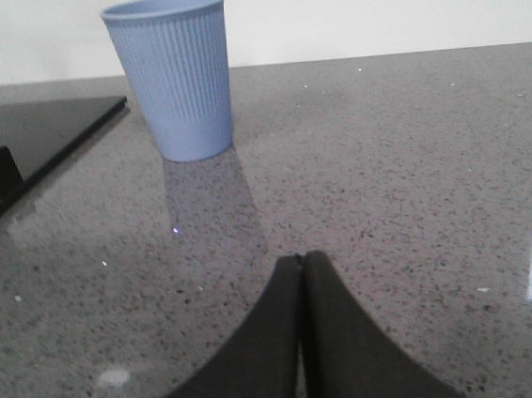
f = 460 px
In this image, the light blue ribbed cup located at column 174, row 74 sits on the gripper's left.
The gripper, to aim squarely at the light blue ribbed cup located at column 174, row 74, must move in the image up.
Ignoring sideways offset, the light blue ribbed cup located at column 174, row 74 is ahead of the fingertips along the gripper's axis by 20.1 centimeters.
